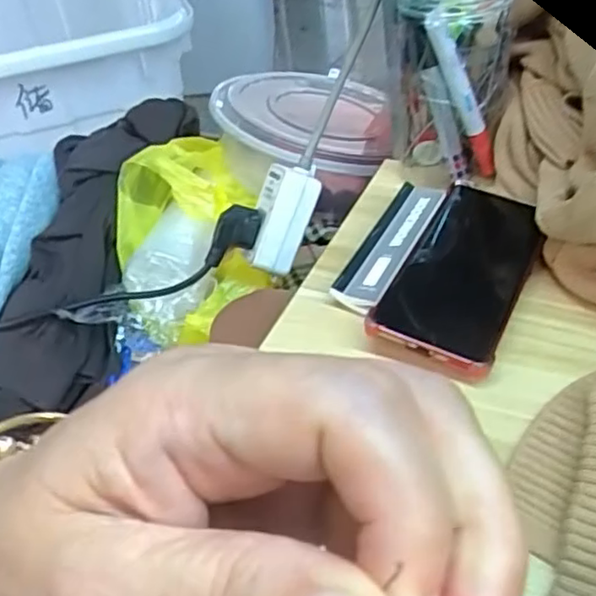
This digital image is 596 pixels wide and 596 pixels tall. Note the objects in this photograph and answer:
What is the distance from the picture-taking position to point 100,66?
1.062 m

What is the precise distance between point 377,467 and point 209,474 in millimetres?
33

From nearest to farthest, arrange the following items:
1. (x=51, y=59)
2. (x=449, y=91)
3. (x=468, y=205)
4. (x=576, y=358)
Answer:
(x=576, y=358)
(x=449, y=91)
(x=468, y=205)
(x=51, y=59)

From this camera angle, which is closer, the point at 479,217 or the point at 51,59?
the point at 479,217

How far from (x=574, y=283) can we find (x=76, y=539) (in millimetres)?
382

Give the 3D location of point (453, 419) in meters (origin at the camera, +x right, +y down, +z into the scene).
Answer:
(0.027, 0.021, 0.117)

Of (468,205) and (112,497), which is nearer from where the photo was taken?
(112,497)

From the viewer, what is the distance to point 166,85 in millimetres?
1148

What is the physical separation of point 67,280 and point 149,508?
54.6 cm

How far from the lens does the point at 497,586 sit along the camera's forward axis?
105mm

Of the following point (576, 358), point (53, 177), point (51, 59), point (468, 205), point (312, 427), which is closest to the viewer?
point (312, 427)

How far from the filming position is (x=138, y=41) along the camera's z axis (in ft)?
3.360

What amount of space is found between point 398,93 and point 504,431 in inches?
11.19

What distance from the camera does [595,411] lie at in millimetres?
346

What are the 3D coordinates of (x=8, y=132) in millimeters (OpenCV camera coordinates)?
(-470, -268, 1091)

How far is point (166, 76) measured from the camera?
1.126 metres

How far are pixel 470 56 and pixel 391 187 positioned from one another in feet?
0.379

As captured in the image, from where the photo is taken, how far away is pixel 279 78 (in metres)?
0.753

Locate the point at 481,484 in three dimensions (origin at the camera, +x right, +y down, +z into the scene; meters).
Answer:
(0.031, 0.031, 0.112)

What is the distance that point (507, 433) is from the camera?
360 millimetres

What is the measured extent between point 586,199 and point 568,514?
0.590 feet

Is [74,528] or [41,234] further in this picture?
[41,234]

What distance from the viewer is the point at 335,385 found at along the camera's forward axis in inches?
4.31
